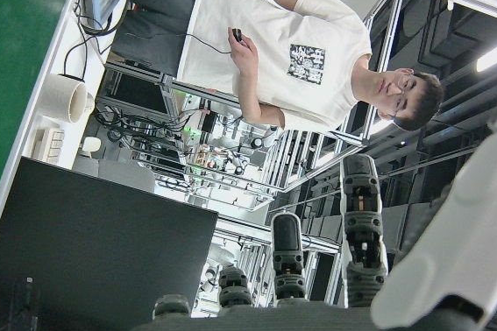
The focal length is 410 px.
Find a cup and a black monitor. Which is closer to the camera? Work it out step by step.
Cup: pixel (64, 97), depth ~ 77.2 cm
Black monitor: pixel (103, 248), depth ~ 59.0 cm
Comparison: 59.0 < 77.2
Closer to the camera: black monitor
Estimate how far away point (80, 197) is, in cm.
57.2
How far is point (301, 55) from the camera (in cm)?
144.1
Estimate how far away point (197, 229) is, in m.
0.594
